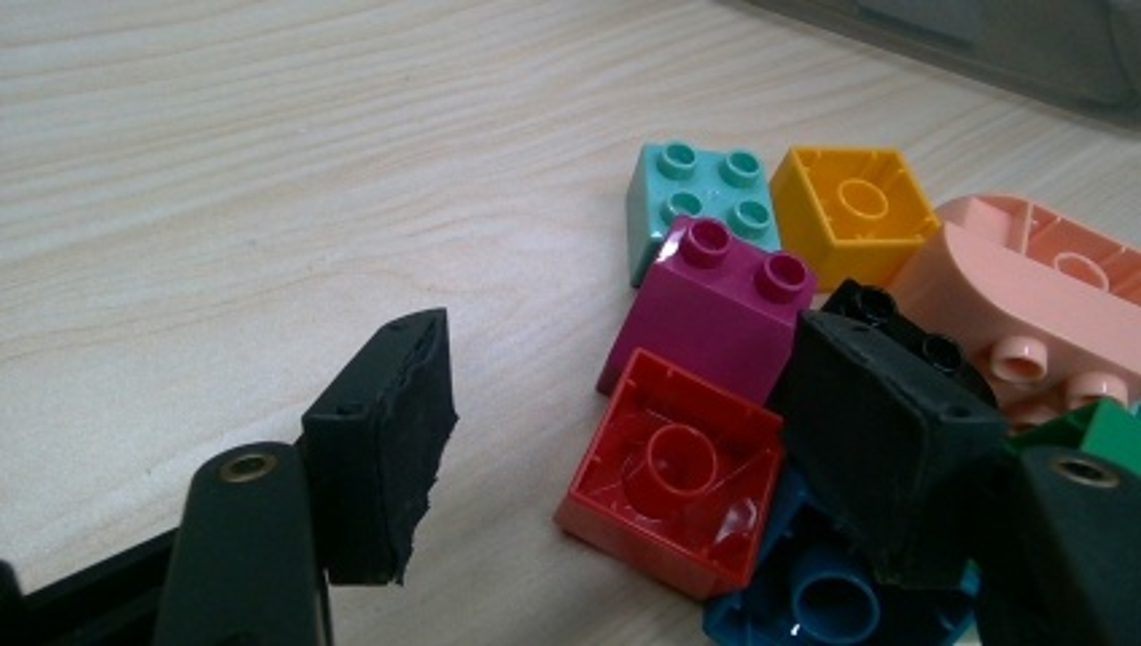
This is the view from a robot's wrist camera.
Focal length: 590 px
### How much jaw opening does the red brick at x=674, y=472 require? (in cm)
I'd say 3.1 cm.

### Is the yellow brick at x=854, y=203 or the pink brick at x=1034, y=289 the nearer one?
The pink brick is closer.

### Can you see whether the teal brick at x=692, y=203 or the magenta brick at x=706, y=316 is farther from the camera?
The teal brick sits farther back.

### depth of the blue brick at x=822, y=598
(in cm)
Approximately 10.0 cm.

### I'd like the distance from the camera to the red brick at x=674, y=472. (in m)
Looks like 0.107 m.

